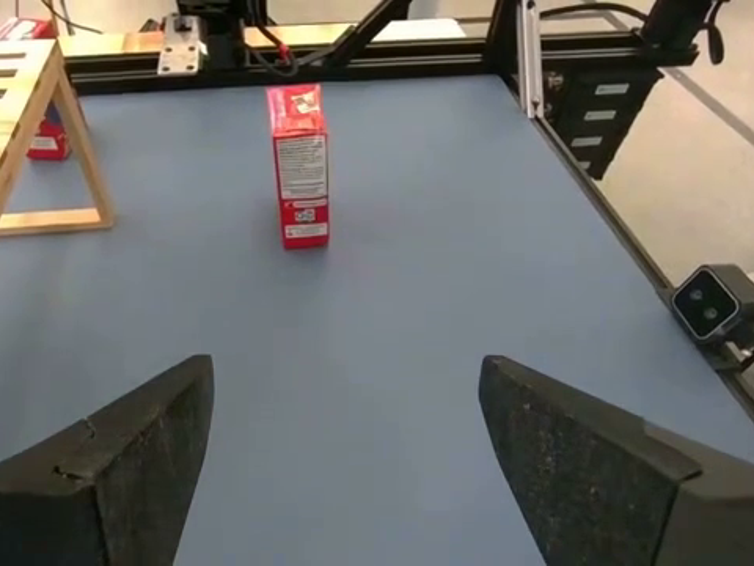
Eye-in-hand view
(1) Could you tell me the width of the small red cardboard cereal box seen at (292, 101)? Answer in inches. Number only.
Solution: 1.6
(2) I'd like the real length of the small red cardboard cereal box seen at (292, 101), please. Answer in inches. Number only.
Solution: 5.2
